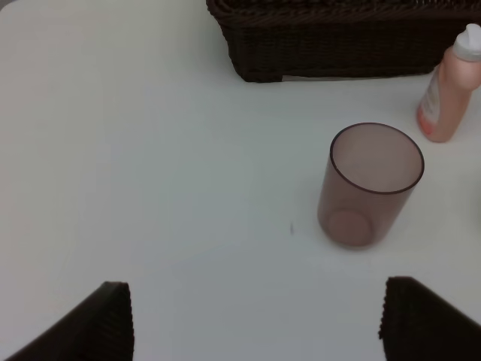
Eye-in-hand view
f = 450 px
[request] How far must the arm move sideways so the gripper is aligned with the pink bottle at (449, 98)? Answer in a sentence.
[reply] I'd say 19.2 centimetres right.
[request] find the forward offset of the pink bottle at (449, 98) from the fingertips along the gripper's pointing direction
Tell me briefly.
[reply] The pink bottle at (449, 98): 32.8 centimetres.
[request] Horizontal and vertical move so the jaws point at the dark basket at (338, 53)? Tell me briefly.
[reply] 10.0 centimetres right and 1.2 centimetres up, roughly.
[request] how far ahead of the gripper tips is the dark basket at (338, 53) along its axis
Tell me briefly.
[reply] 40.7 centimetres.
